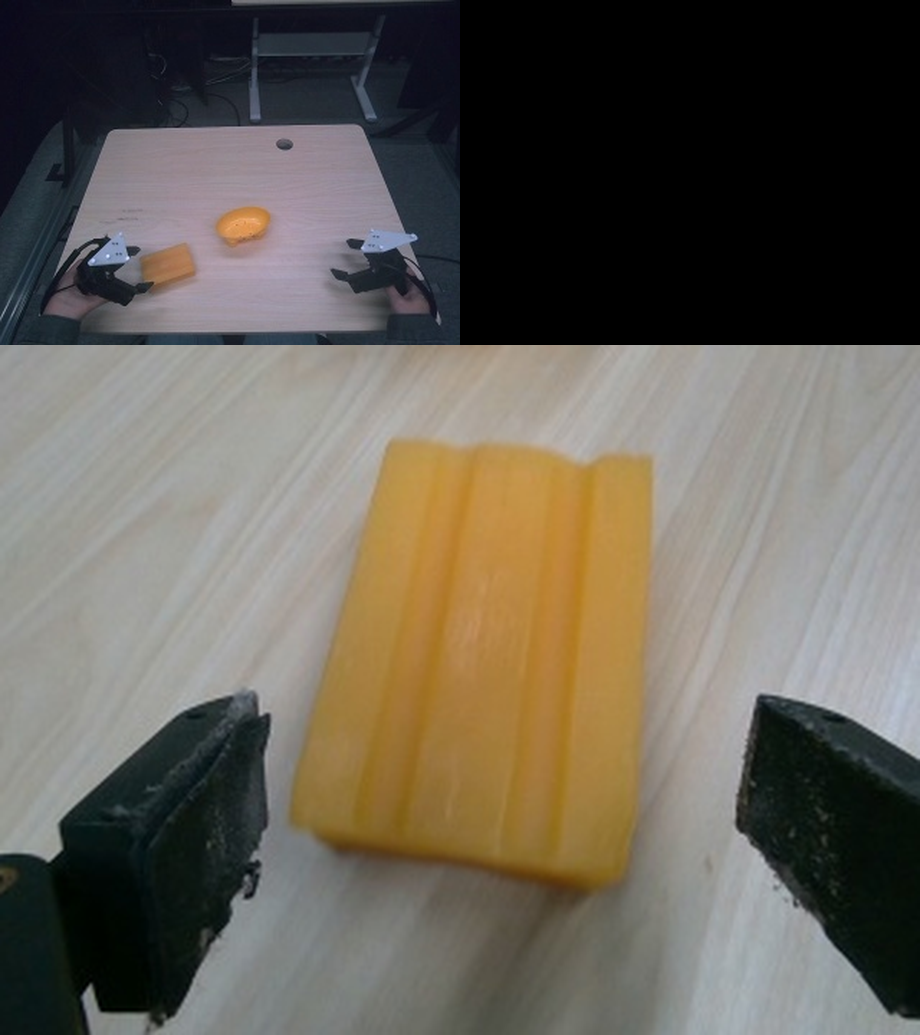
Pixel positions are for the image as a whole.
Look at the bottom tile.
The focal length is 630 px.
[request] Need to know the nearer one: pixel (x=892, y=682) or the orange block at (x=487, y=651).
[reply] the orange block at (x=487, y=651)
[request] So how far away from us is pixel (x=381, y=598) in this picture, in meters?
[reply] 0.146 meters
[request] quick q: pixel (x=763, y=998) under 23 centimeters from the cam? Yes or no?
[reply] yes
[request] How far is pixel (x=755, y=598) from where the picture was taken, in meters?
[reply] 0.176 meters
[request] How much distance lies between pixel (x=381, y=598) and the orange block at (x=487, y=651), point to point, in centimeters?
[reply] 2.9 centimeters
